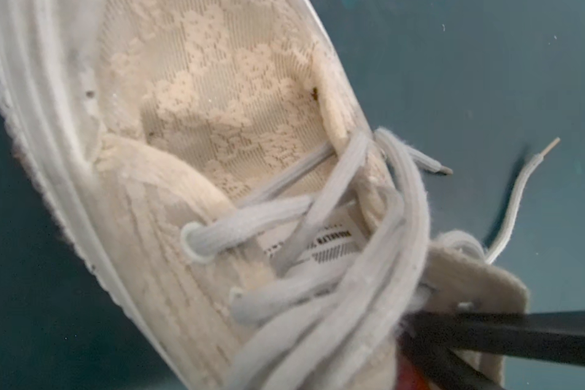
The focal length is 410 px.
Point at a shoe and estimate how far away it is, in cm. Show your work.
Pixel: (207, 158)
Edge pixels: (86, 263), (354, 96)
Apparent size = sqrt((354 - 86)^2 + (263 - 96)^2) = 316 px
Actual size: about 8.6 cm
Distance from the camera = focal length * actual size / apparent size = 410 * 8.6 / 316 = 11.2 cm
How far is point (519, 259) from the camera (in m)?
0.23
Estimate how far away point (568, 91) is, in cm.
28.2
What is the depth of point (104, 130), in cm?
9.8
